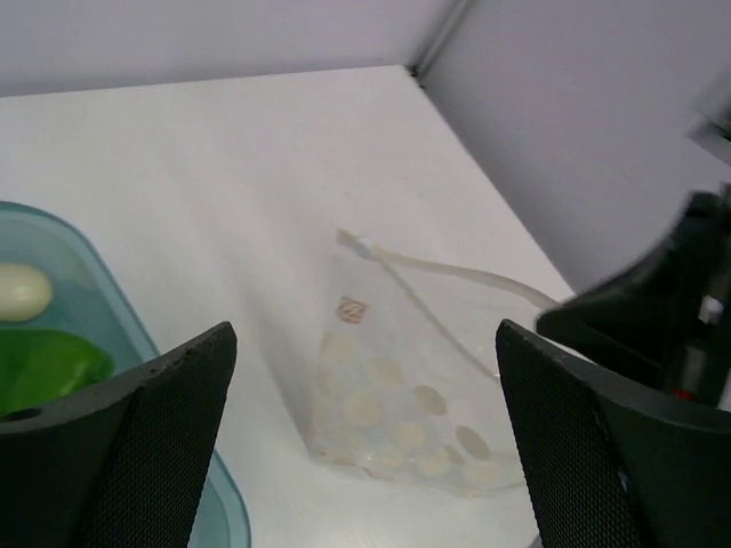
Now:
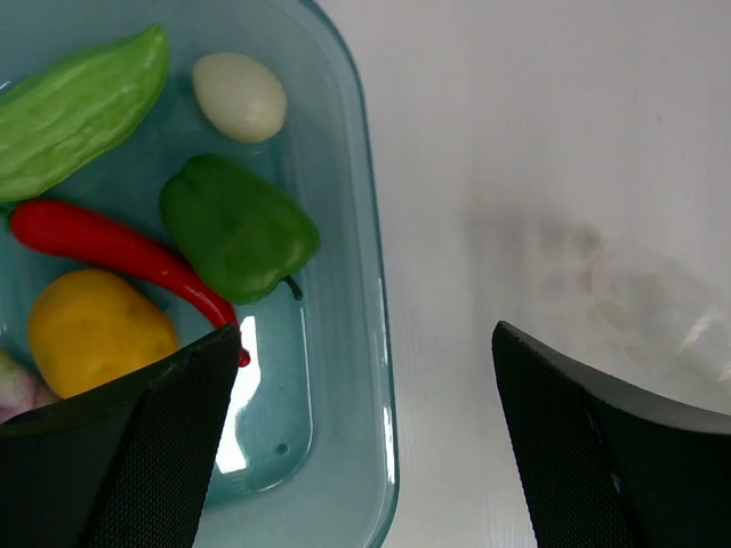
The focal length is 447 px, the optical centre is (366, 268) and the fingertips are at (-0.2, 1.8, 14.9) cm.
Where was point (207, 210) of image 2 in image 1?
out of view
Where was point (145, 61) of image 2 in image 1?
out of view
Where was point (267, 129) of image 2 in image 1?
[39, 302]
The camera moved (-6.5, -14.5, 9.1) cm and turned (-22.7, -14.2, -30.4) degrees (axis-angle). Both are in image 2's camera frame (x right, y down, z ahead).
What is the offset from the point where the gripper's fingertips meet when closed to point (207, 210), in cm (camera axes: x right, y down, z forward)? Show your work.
Match in image 1: out of view, so can't triangulate
Depth ~ 25.2 cm
Right of the camera = (x - centre x) * depth / focal length = (207 - 366) * 25.2 / 447 = -9.0 cm
Down from the camera = (y - centre y) * depth / focal length = (210 - 268) * 25.2 / 447 = -3.3 cm
Offset = (right, down, depth) - fingertips = (-9.0, -3.3, 25.2) - (-0.2, 1.8, 14.9) = (-8.8, -5.1, 10.3) cm
Between the fingers? no
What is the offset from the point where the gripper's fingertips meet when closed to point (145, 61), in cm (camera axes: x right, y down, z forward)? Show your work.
Match in image 1: out of view, so can't triangulate
Depth ~ 24.5 cm
Right of the camera = (x - centre x) * depth / focal length = (145 - 366) * 24.5 / 447 = -12.1 cm
Down from the camera = (y - centre y) * depth / focal length = (61 - 268) * 24.5 / 447 = -11.3 cm
Offset = (right, down, depth) - fingertips = (-12.1, -11.3, 24.5) - (-0.2, 1.8, 14.9) = (-11.9, -13.1, 9.6) cm
Between the fingers? no
